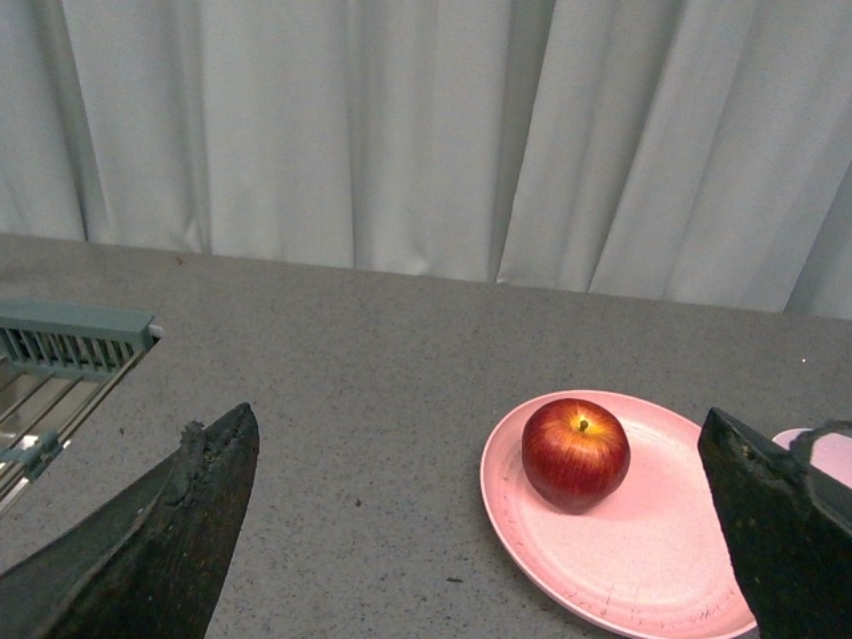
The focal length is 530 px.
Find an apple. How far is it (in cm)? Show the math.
Position in the image: (575, 446)
Edges: (535, 412), (613, 490)
Apparent size = √((613 - 535)² + (490 - 412)²) = 110 px
Physical size ≈ 7.8 cm
Depth = focal length × physical size / apparent size = 530 × 7.8 / 110 = 37.6 cm
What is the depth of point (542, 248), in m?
0.694
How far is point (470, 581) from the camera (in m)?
0.369
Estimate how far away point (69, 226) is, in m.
0.780
